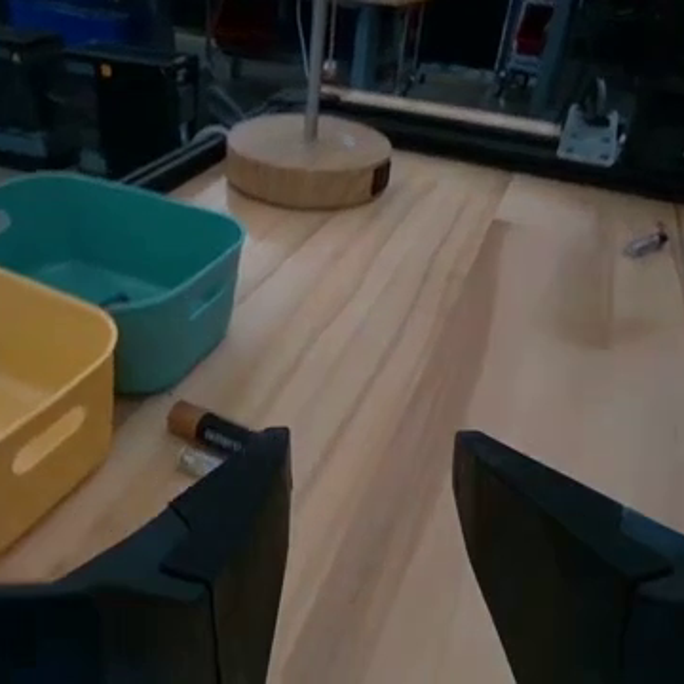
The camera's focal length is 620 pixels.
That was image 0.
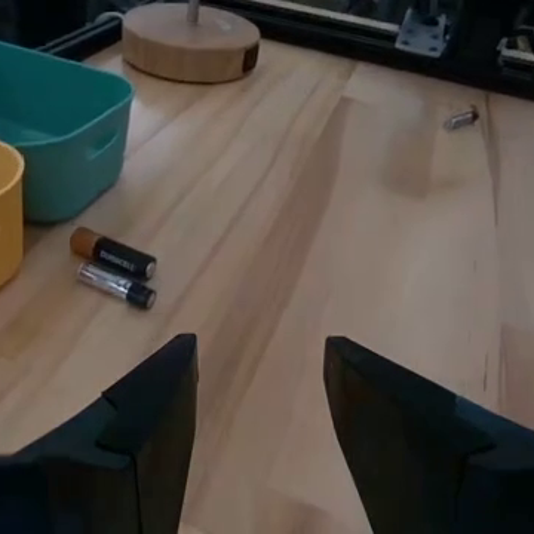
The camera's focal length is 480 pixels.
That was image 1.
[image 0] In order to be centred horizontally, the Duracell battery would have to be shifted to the right.
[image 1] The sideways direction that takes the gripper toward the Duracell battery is left.
